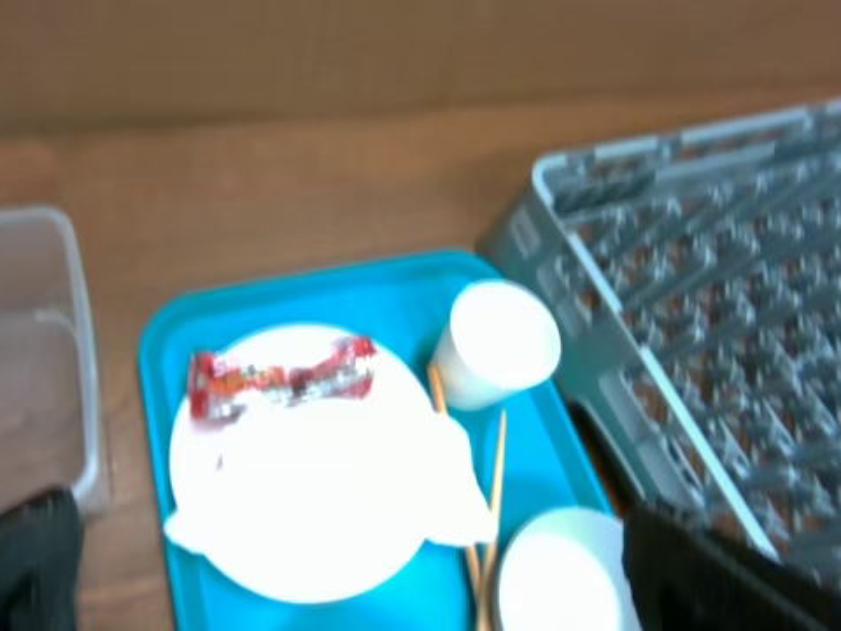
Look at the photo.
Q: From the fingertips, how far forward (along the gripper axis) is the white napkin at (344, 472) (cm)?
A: 22.4cm
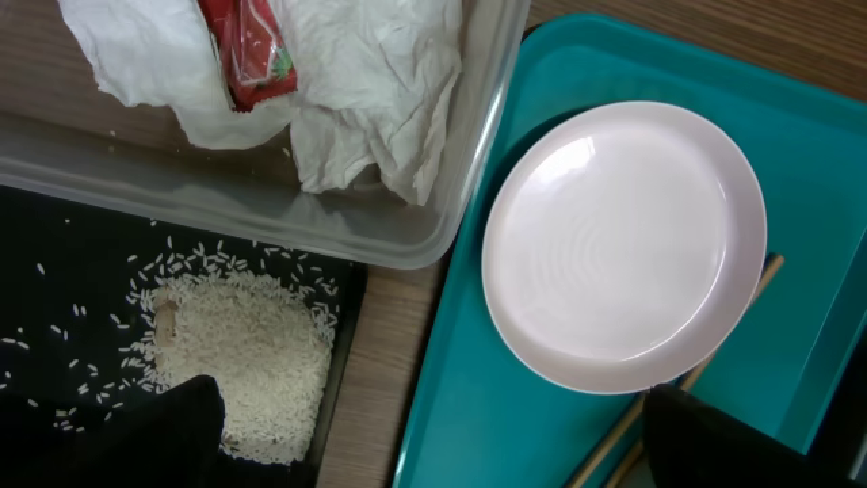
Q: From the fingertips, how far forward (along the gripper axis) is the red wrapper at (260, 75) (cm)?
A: 16.3cm
